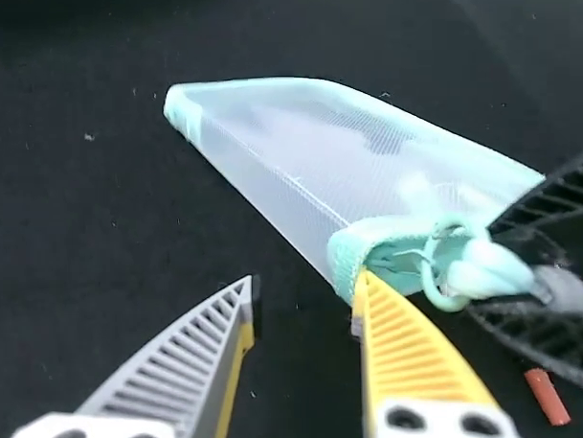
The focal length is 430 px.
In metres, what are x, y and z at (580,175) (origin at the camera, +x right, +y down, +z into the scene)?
(0.057, -0.009, 0.087)

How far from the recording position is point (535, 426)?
8.23 inches

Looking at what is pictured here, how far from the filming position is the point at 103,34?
1.052ft

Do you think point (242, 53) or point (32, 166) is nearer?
point (32, 166)

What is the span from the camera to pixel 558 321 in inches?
2.97

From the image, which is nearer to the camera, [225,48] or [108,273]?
[108,273]

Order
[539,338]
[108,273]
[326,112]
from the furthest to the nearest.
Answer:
1. [326,112]
2. [108,273]
3. [539,338]

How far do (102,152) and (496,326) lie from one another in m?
0.238

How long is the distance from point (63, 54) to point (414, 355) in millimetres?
315

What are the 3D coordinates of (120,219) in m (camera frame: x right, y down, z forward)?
(-0.093, 0.000, 0.235)

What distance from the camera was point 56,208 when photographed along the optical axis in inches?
9.16

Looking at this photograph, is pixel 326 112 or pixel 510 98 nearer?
pixel 326 112

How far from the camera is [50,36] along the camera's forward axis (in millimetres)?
311

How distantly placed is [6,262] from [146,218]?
0.227ft

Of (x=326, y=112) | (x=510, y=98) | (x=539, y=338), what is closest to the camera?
(x=539, y=338)

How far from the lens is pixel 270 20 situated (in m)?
0.363

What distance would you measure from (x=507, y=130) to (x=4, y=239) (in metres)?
0.335

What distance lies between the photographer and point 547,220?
3.47 inches

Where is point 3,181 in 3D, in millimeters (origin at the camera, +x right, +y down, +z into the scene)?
(-158, -20, 237)

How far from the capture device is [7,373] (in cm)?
18.5

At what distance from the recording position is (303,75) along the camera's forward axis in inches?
12.94

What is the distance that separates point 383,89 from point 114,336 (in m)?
0.253

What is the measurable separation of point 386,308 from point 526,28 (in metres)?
0.420
